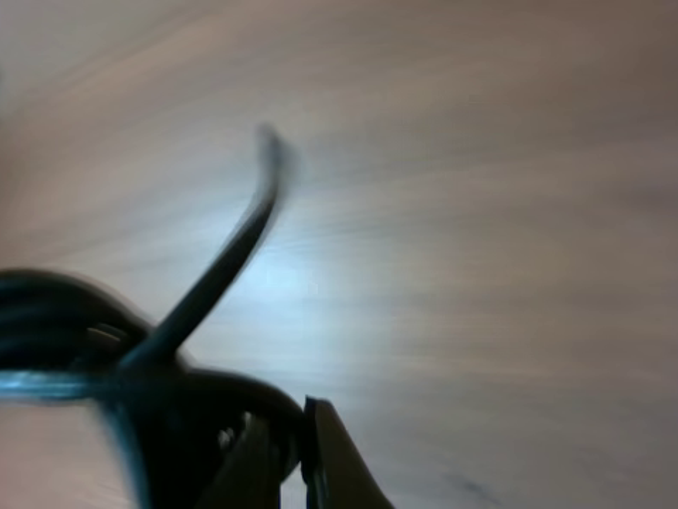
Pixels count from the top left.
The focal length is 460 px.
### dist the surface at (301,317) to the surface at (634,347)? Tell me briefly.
Around 0.217 m, point to point.

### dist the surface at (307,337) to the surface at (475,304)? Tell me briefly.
Around 0.129 m, point to point.

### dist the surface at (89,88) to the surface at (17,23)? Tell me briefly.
Around 0.095 m, point to point.

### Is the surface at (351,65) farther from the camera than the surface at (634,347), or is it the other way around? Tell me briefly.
It would be the surface at (351,65).

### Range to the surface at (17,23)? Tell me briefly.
Estimated at 0.473 m.

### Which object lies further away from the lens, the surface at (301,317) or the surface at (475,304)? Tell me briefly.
It would be the surface at (301,317).

